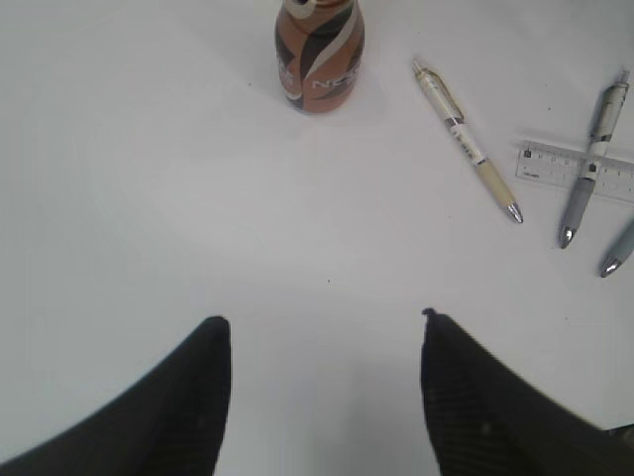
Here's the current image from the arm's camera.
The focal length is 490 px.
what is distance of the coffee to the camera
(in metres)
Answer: 0.283
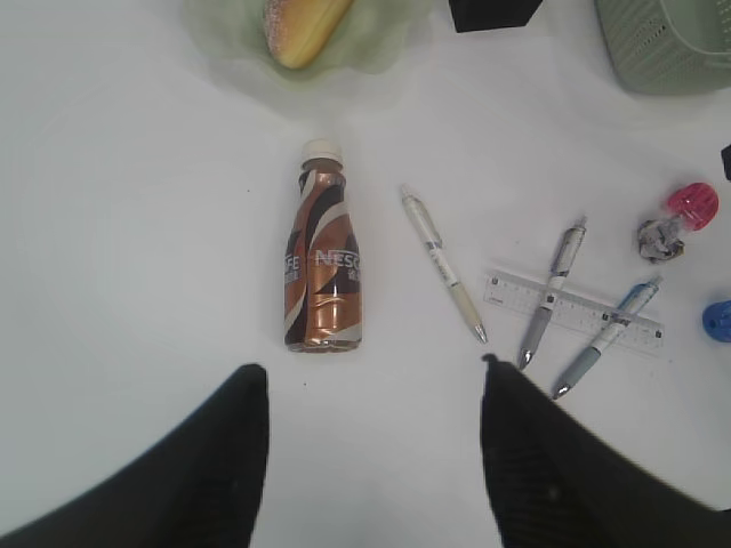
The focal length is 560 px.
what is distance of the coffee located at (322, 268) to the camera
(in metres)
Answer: 0.401
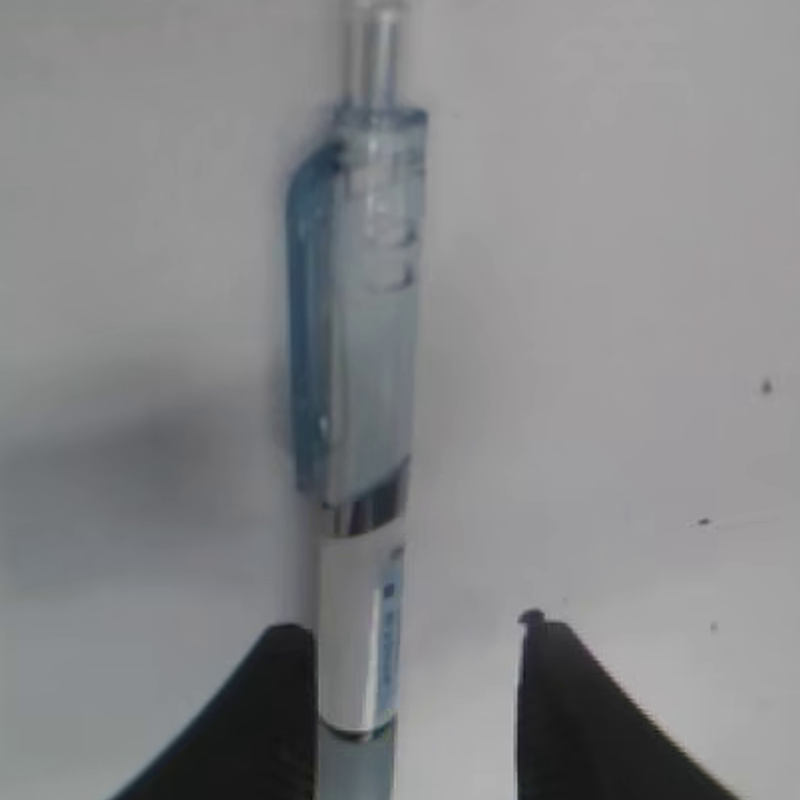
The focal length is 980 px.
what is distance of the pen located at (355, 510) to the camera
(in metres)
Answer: 0.124
